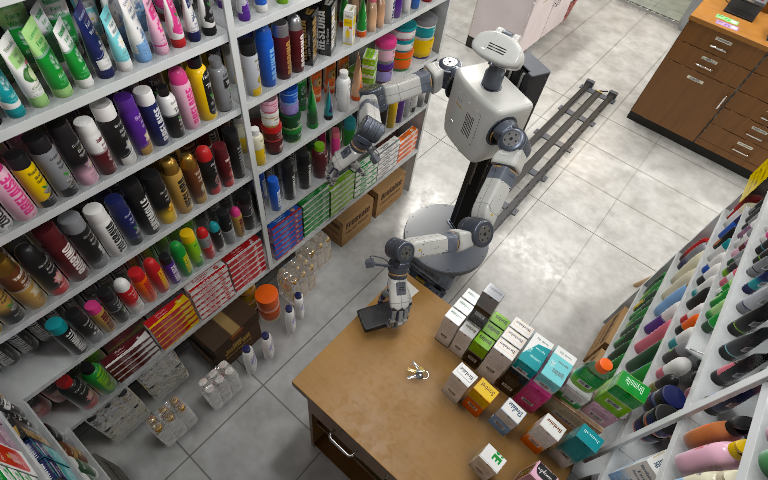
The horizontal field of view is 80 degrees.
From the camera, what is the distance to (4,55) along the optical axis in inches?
33.30

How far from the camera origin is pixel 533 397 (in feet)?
4.386

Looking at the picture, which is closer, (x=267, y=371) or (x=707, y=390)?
(x=707, y=390)

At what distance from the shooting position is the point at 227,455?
76.05 inches

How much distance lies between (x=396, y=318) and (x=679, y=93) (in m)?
3.031

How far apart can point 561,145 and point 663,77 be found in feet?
2.761

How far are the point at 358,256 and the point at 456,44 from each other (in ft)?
8.076

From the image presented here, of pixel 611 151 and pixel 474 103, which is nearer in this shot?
pixel 474 103

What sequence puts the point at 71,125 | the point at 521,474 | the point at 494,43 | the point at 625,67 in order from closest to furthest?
the point at 71,125, the point at 521,474, the point at 494,43, the point at 625,67

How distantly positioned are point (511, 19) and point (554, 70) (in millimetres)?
630

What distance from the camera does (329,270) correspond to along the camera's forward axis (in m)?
2.527

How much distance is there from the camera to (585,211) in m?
3.003

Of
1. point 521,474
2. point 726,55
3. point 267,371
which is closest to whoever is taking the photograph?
point 521,474

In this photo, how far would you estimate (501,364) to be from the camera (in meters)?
1.343

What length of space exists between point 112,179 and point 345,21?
0.904 metres

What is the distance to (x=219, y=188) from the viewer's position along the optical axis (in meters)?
1.517

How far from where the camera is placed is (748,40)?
2837 mm

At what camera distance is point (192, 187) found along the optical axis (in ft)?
4.677

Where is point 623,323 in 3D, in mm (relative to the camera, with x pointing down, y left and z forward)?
(374, -1072, 2054)

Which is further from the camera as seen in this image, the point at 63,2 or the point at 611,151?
the point at 611,151

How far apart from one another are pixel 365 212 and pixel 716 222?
5.331 ft

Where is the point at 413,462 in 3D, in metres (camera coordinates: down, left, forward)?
(0.624, -0.083, 1.287)

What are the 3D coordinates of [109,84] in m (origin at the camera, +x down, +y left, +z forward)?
(-0.345, 0.609, 1.017)
